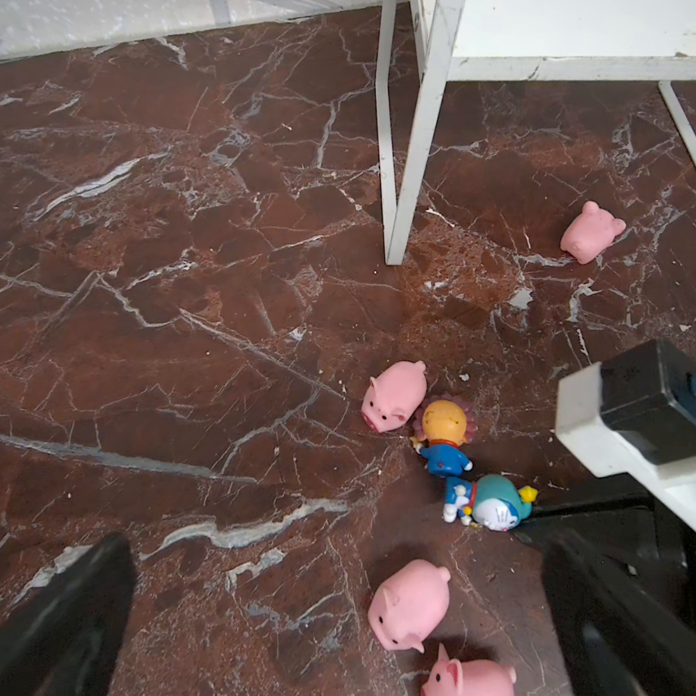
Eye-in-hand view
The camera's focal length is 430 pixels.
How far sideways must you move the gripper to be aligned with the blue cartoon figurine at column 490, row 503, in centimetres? right 8.7 centimetres
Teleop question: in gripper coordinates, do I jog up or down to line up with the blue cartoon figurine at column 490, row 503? down
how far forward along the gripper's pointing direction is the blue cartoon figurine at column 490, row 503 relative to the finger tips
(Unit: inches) 4.2 inches
